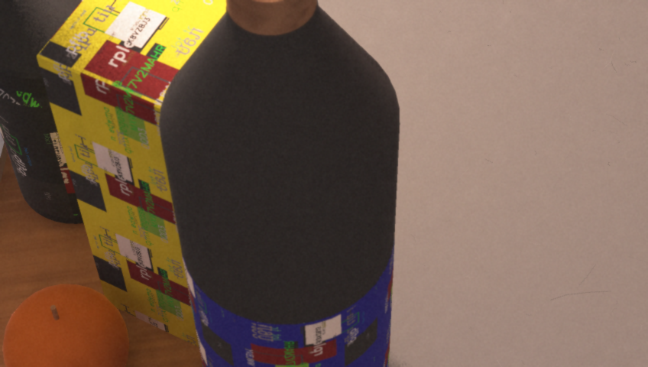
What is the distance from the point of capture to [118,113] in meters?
0.581

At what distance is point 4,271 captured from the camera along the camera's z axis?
757mm

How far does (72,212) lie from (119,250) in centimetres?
8.2

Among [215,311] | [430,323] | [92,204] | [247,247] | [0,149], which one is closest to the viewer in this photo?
[247,247]

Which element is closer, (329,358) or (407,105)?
(329,358)

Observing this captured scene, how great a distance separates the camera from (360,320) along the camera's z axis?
0.580 m

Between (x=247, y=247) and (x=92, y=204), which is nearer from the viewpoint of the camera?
(x=247, y=247)

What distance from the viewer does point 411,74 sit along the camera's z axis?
2.719 feet

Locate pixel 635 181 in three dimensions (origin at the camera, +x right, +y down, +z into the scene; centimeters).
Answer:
(17.1, -0.1, 78.4)

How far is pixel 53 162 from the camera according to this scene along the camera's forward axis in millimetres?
719

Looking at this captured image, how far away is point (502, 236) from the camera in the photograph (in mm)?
765

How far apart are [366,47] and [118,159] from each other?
0.264 metres

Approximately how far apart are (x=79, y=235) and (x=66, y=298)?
9.0 centimetres

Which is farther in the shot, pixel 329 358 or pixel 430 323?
pixel 430 323

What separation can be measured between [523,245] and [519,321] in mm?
47

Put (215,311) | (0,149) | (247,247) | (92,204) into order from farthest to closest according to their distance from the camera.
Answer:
(0,149) → (92,204) → (215,311) → (247,247)

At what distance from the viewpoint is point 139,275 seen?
69.6cm

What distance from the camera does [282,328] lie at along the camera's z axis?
56.2 cm

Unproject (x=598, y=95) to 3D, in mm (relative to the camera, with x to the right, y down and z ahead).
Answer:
(158, -50, 818)

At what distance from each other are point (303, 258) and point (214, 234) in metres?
0.034

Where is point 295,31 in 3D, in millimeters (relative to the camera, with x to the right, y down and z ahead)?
(-9, -49, 463)

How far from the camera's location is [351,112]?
491mm

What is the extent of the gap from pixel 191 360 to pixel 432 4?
273 millimetres
